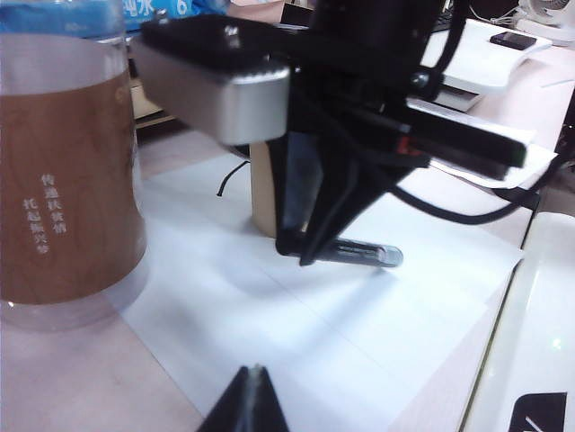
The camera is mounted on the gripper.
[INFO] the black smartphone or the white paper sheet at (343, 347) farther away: the black smartphone
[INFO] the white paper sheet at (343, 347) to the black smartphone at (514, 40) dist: 91.4 cm
